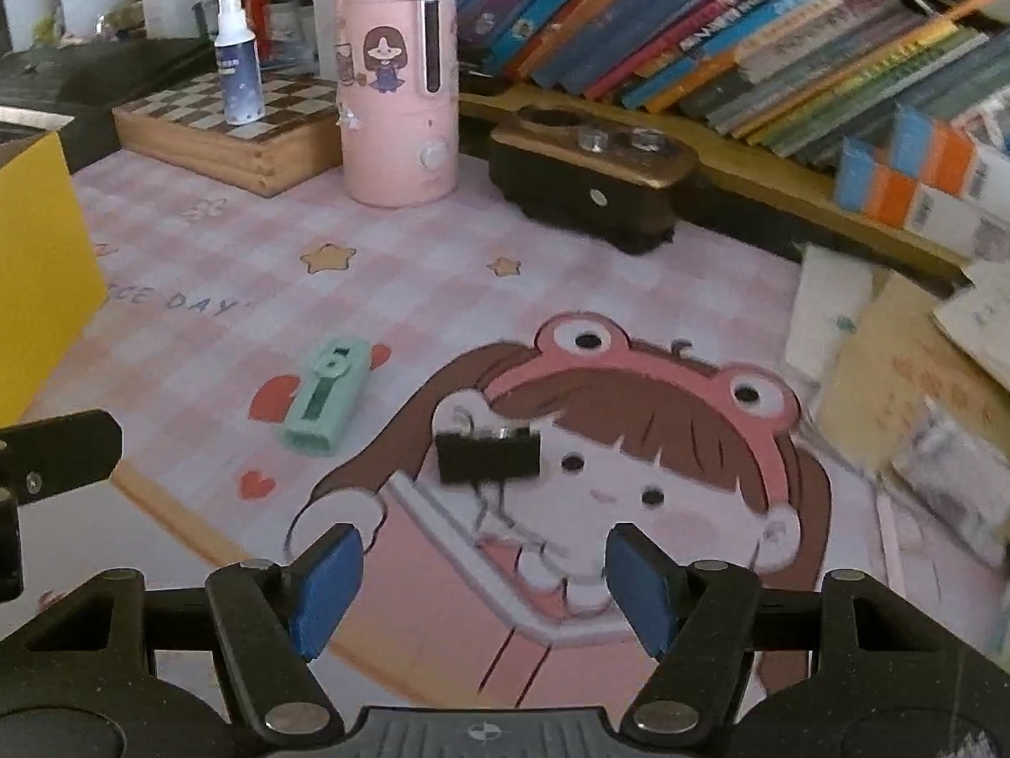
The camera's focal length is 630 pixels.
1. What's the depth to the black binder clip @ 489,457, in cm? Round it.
25 cm.
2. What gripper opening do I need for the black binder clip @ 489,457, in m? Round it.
Roughly 0.02 m.
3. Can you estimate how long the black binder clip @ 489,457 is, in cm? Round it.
It comes to about 4 cm.
